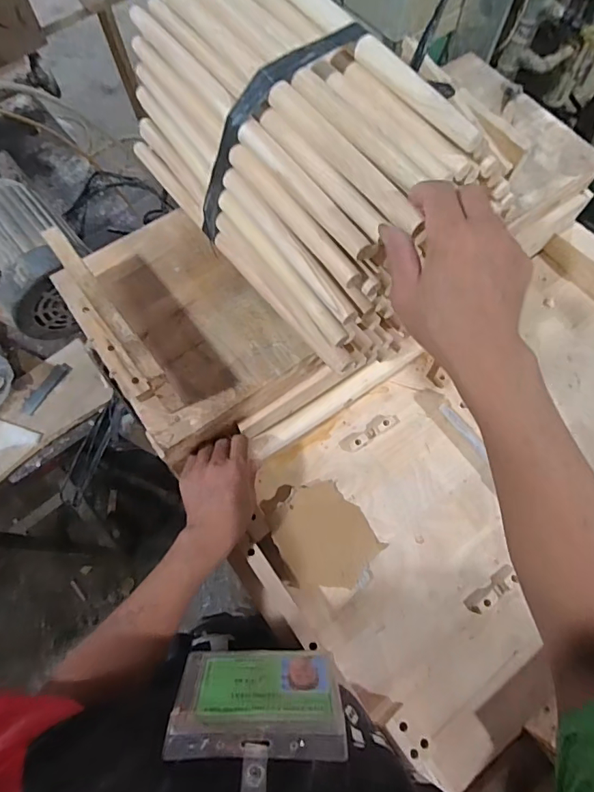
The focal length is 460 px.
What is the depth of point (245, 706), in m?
0.286
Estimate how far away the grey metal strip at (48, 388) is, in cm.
88.2
